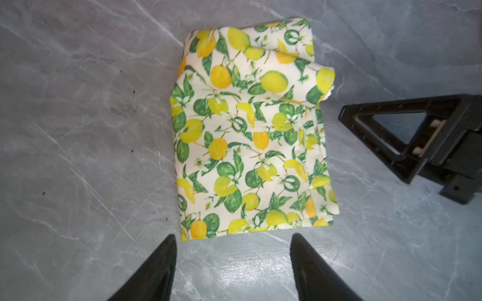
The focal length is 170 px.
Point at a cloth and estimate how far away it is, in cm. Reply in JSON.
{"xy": [251, 86], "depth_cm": 16.5}
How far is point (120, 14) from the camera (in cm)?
23.0
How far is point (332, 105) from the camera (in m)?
0.23
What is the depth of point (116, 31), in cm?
22.8
